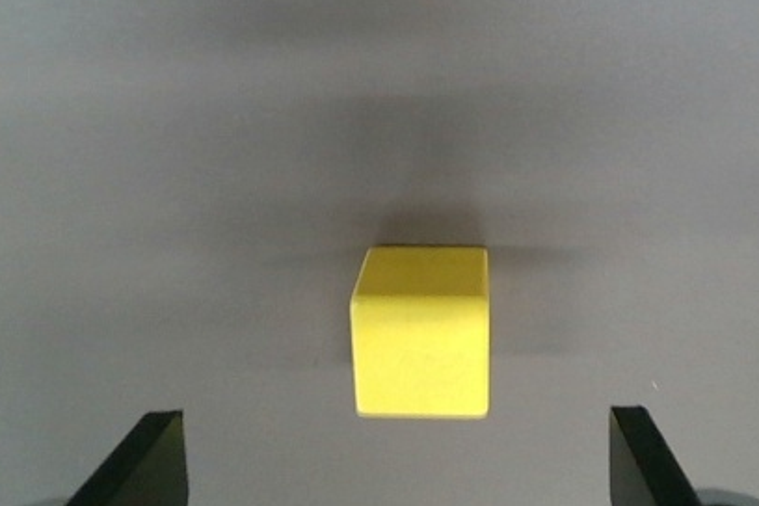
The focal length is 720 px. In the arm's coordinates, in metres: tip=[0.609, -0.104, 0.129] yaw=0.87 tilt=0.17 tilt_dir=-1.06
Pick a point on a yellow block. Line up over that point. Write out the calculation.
Yellow block: at (423, 296)
Where the gripper would land: (435, 212)
Gap right in the picture ≈ -0.001 m
Gap up in the picture ≈ -0.017 m
Picture right, in the arm's axes = (cos(yaw), sin(yaw)) = (cos(0.87), sin(0.87)) = (0.645, 0.764)
Picture up, in the arm's axes = (-sin(yaw), cos(yaw)) = (-0.764, 0.645)
Move = gap right * picture right + gap up * picture up = -0.001 * (0.645, 0.764) + (-0.017) * (-0.764, 0.645) = (0.012, -0.012) m
New position = tip + move = (0.609, -0.104) + (0.012, -0.012) = (0.621, -0.116) m
Distance to move = sqrt(0.012^2 + (-0.012)^2) = 0.017 m
Lined up before moving (within 0.02 m)? 0.017 < 0.02, so yes
